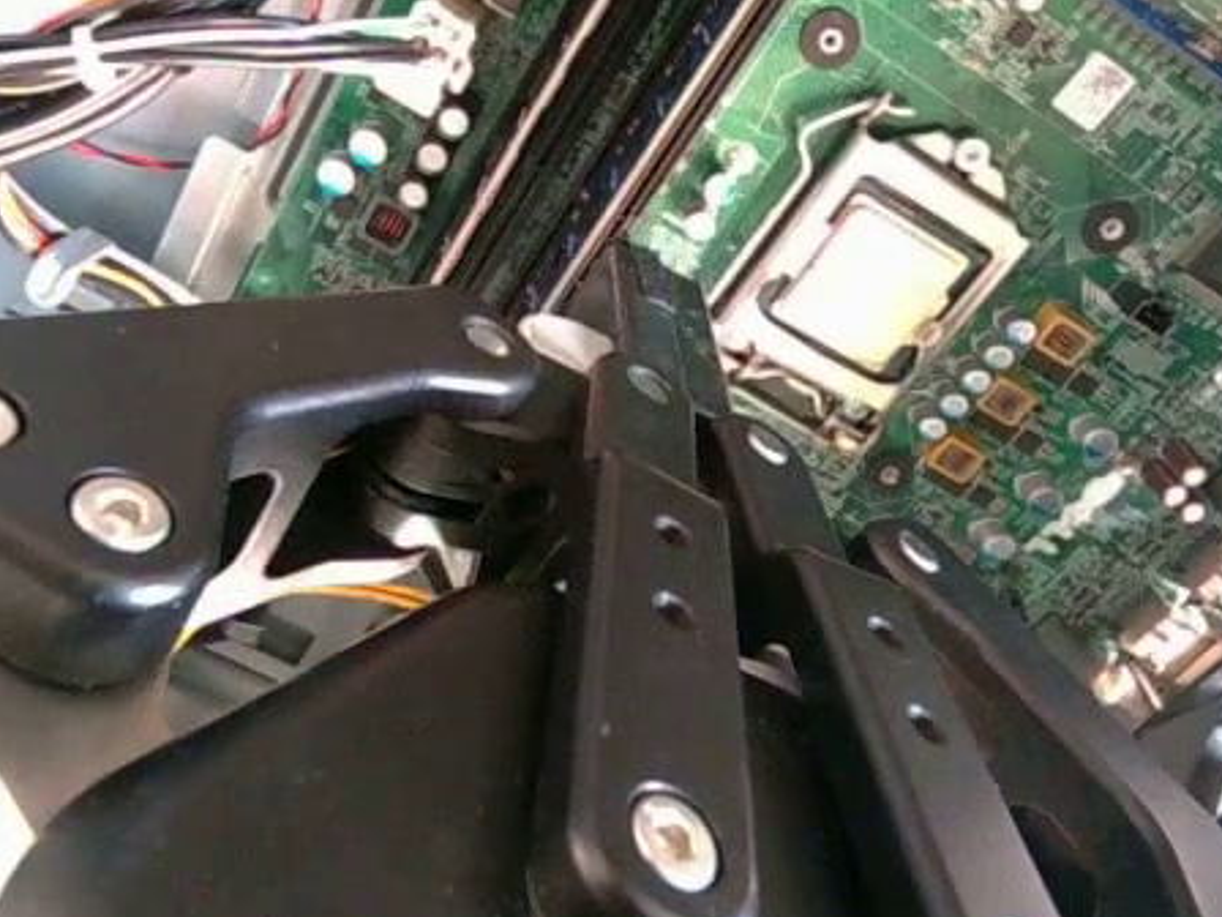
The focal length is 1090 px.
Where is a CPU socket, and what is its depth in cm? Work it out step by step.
Pixel: (879, 255)
Edges: (752, 392), (956, 173)
Apparent size = √((956 − 752)² + (392 − 173)²) = 299 px
Real size ≈ 6.6 cm
Depth = focal length × real size / apparent size = 1090 × 6.6 / 299 = 24.1 cm
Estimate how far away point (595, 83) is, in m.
0.215
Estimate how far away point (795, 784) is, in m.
0.084
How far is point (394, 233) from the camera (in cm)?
23.3
